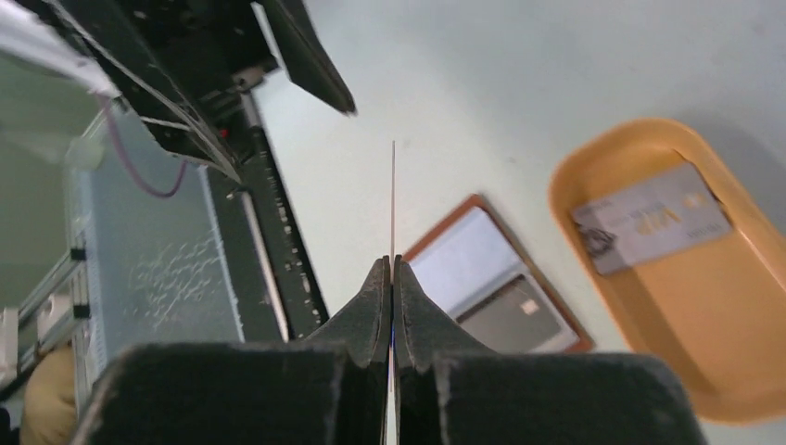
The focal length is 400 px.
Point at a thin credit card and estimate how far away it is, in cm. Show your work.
Pixel: (662, 217)
Endpoints: (636, 185), (665, 254)
Span in the image = √((665 − 636)² + (254 − 185)²) = 75 px
True span ≈ 5.4 cm
Distance from the camera = focal length × true span / span in the image = 400 × 5.4 / 75 = 28.8 cm
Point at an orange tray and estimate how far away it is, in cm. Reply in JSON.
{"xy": [697, 301], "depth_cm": 26.8}
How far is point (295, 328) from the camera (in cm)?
45.9
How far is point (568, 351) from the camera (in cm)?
30.1
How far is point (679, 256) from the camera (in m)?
0.28
